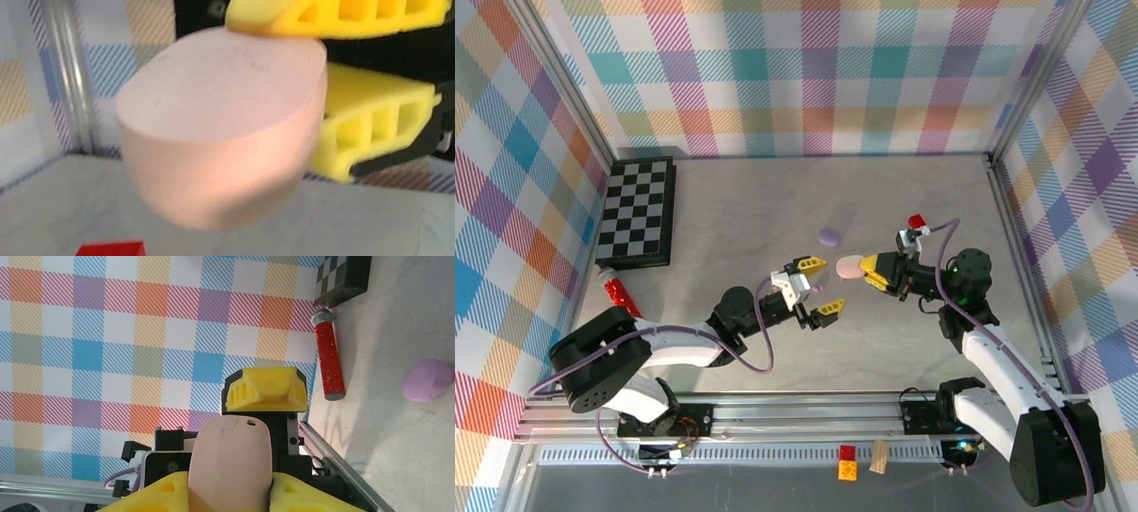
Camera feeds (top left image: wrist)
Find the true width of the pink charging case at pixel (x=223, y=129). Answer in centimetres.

I'd estimate 4 cm.

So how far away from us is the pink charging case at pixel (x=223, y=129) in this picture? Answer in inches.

Maybe 4 in.

